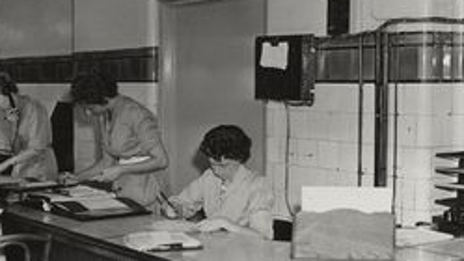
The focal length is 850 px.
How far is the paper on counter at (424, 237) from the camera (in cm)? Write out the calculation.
Endpoints: (395, 240), (452, 236)
True span ≈ 26.1 cm
Span in pixels = √((452 - 395)² + (240 - 236)²) = 57 px
Depth = focal length · true span / span in pixels = 850 · 26.1 / 57 = 389.2 cm
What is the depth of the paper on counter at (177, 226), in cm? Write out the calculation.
Endpoints: (151, 223), (197, 228)
True span ≈ 21.8 cm
Span in pixels = √((197 - 151)² + (228 - 223)²) = 46 px
Depth = focal length · true span / span in pixels = 850 · 21.8 / 46 = 402.8 cm
